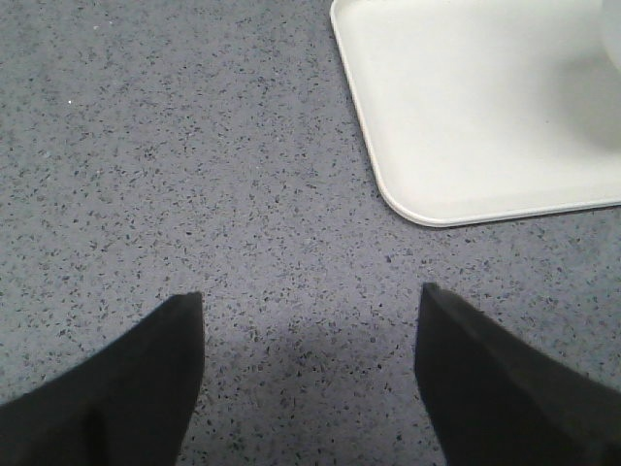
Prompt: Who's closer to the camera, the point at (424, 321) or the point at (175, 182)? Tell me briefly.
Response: Closer: the point at (424, 321)

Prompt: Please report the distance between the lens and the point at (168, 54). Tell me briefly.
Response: Roughly 13.5 inches.

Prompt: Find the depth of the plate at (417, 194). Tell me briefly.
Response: It's about 11.6 inches away.

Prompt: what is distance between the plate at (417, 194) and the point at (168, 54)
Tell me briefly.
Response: About 7.9 inches, straight-line.

